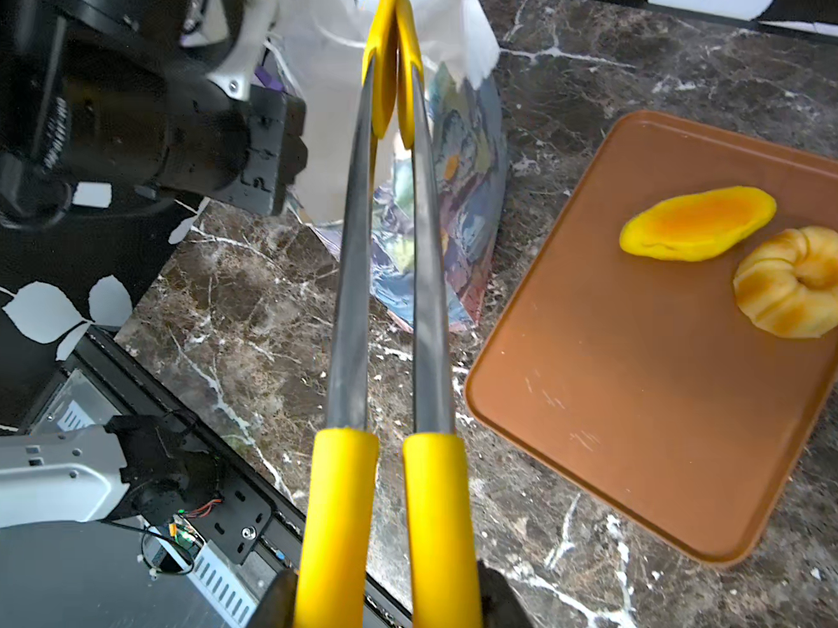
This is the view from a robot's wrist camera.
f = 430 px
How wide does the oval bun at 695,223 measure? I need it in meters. about 0.062 meters
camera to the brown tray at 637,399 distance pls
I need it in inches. about 16.2 inches
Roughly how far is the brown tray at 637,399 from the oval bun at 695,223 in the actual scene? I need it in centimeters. about 16.4 centimeters
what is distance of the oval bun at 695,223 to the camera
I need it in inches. about 15.8 inches
